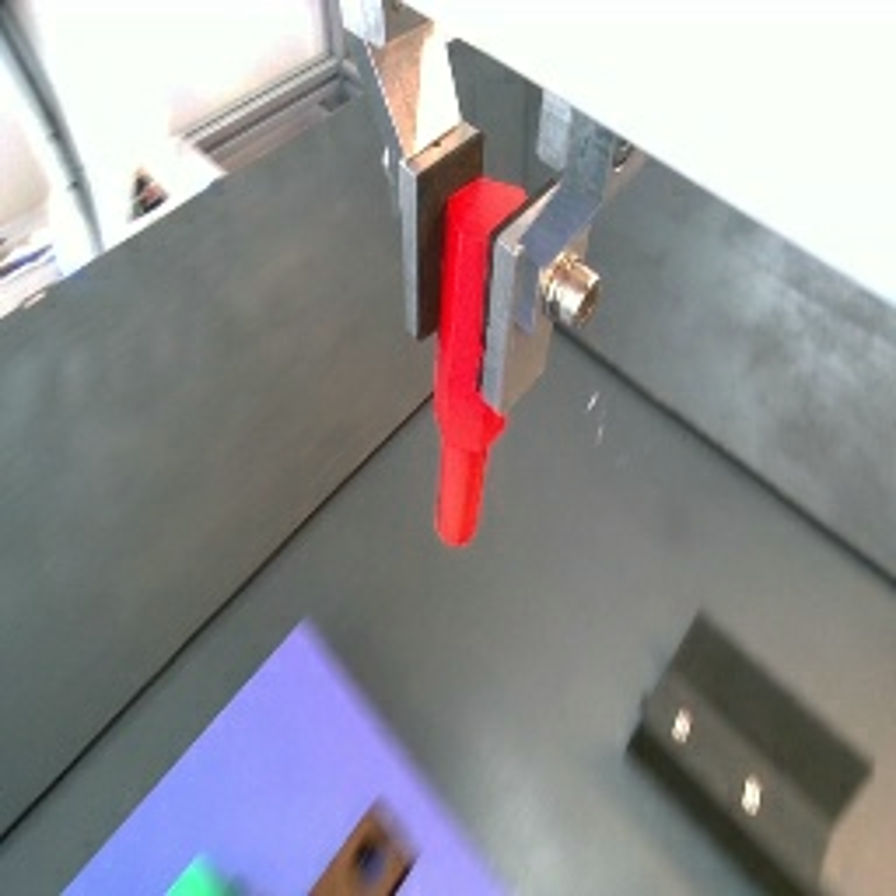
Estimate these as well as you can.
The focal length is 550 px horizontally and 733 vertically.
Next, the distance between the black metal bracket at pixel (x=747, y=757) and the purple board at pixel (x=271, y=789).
About 31.2 cm
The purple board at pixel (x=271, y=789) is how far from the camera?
About 31.7 cm
